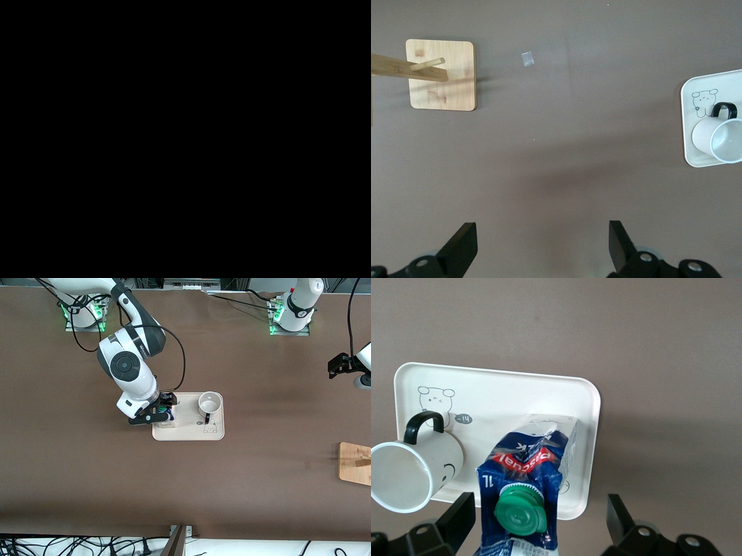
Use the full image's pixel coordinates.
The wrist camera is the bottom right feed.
Aim at the carton at column 530, row 458 image vertical direction	up
gripper advance to level with the carton at column 530, row 458	24mm
TCP lateral offset to the carton at column 530, row 458	11mm left
